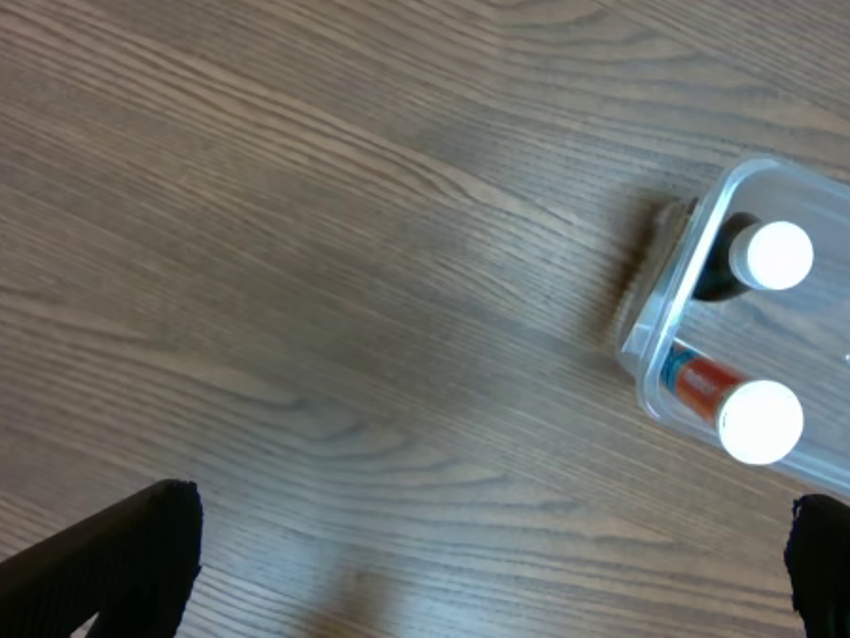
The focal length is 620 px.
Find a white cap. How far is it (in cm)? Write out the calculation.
Position in the image: (761, 421)
Endpoints: (718, 423), (803, 423)
Span in the image = 803 - 718 = 85 px
True span ≈ 3.4 cm
Depth = focal length * true span / span in the image = 620 * 3.4 / 85 = 24.8 cm
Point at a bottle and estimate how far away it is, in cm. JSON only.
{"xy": [761, 252], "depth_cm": 26.2}
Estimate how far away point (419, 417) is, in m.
0.374
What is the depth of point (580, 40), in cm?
36.5
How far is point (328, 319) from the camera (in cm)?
36.6
